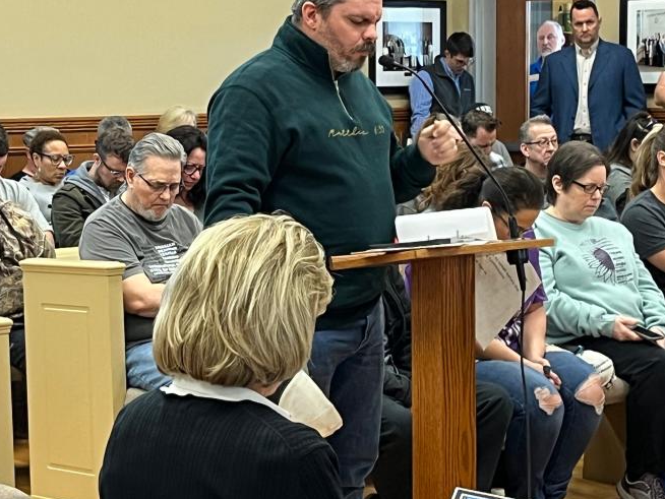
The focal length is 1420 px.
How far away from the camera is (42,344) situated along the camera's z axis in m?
4.57

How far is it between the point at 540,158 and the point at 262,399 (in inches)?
196

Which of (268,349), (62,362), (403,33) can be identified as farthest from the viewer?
(403,33)

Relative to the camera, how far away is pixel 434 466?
300 cm

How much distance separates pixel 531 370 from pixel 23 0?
548 cm

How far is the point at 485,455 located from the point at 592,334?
0.81 metres

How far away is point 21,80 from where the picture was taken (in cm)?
879

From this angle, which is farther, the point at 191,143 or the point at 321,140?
the point at 191,143

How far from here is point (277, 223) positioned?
2.04 metres

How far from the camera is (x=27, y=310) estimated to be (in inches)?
182

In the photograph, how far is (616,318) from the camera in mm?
4640

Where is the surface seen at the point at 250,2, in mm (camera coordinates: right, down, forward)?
(-579, -1747, 10010)

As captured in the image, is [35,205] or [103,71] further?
[103,71]

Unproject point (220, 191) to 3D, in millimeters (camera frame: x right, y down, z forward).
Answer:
(-230, -119, 2899)

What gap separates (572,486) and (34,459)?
187 cm

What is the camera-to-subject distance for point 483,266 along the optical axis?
3.10 metres

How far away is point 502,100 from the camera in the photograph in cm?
1140

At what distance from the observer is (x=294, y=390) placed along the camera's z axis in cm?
257

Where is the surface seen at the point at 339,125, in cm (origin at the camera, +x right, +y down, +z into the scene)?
(1, -26, 303)

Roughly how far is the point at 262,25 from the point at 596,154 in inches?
230

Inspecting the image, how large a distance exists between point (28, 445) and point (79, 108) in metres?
4.42

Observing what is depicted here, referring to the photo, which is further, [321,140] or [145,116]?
[145,116]

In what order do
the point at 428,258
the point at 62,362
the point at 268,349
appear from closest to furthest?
the point at 268,349 → the point at 428,258 → the point at 62,362
